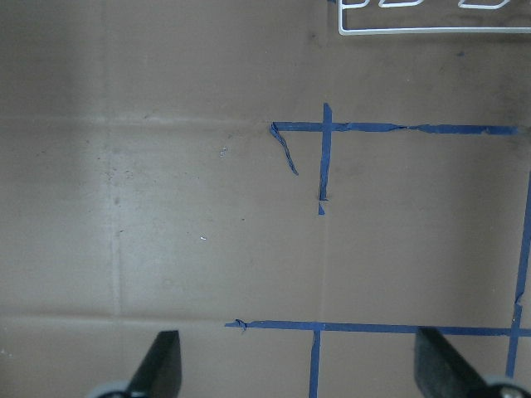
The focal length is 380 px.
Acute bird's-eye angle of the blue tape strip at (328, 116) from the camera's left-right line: 88 degrees
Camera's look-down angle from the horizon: 81 degrees
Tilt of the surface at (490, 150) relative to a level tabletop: 0 degrees
